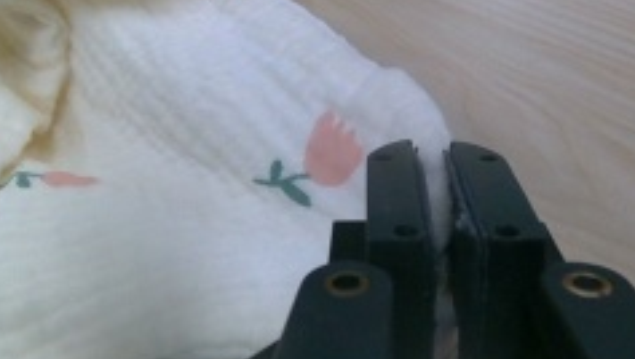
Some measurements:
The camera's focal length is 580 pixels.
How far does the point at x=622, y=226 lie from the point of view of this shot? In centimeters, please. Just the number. 16.4
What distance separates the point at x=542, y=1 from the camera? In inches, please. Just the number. 9.1
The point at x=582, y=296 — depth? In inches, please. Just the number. 2.6
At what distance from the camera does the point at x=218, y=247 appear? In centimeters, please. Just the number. 16.1
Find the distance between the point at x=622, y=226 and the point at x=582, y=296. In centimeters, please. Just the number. 11.5
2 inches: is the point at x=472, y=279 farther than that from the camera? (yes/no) yes
